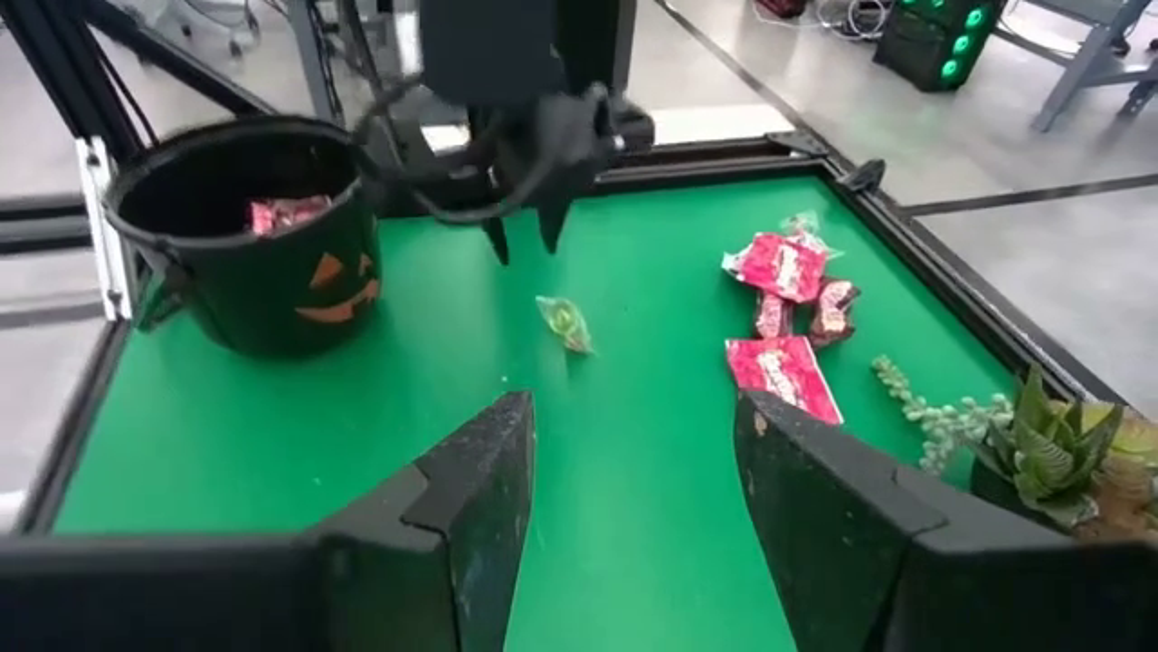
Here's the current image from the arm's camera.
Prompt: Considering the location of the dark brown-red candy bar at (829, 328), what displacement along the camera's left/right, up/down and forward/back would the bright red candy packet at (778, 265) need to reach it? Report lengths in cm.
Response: right by 2.9 / down by 5.6 / back by 3.8

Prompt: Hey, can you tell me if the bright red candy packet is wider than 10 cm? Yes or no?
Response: No.

